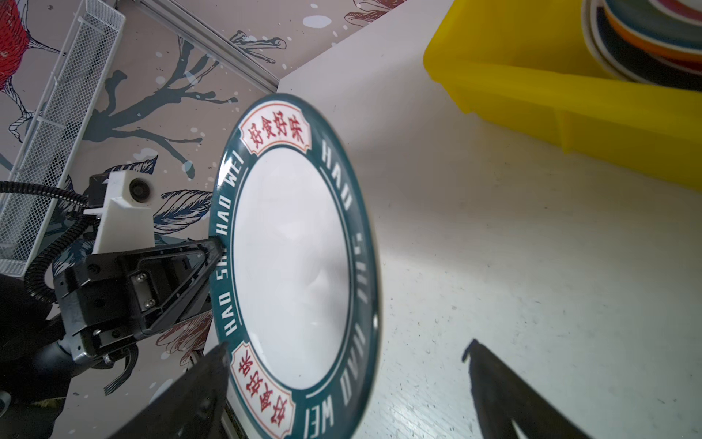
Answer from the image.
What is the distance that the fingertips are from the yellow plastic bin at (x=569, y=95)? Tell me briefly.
16.6 cm away.
